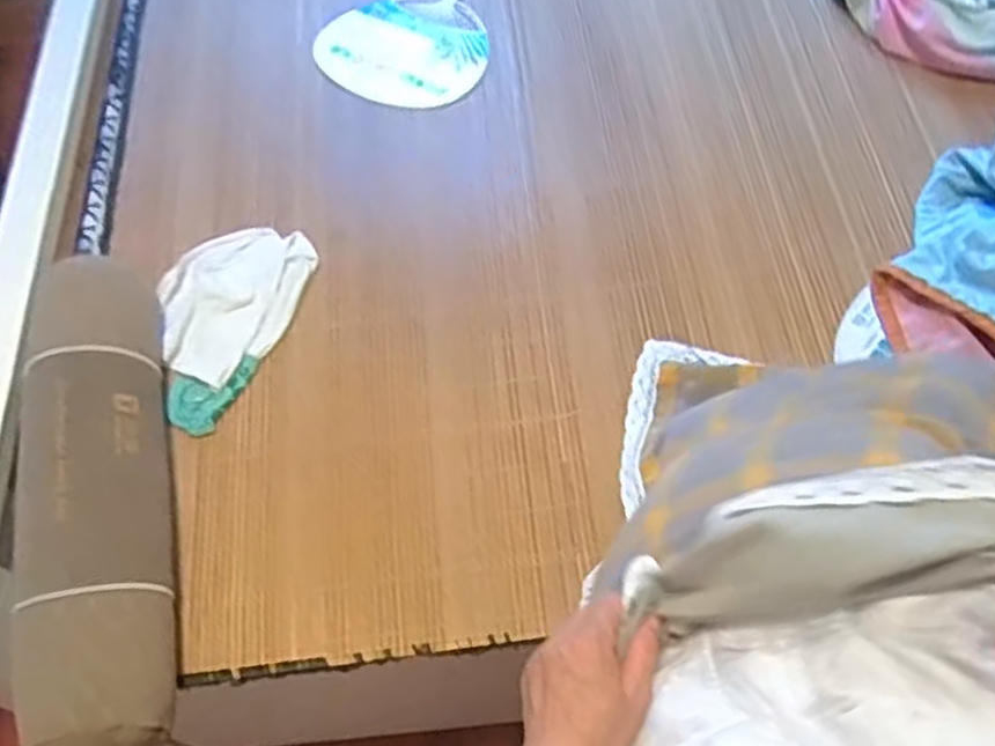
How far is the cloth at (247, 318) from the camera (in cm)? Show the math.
Edges: (304, 234), (169, 422)
True size ≈ 24.2 cm
Size in pixels = √((304 - 169)² + (422 - 234)²) = 231 px
Focal length ≈ 860 px
Distance from the camera = focal length × true size / size in pixels = 860 × 24.2 / 231 = 90.1 cm
